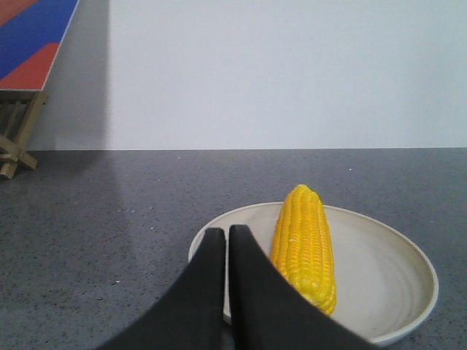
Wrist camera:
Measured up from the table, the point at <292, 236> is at 5.2 centimeters.
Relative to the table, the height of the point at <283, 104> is 8.3 centimeters.
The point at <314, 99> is 9.3 centimeters above the table.
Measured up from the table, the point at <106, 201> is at 0.0 centimeters.
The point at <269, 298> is 15.3 centimeters above the table.
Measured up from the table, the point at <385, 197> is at 0.0 centimeters.
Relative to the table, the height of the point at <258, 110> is 7.3 centimeters.
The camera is 20.3 centimeters above the table.
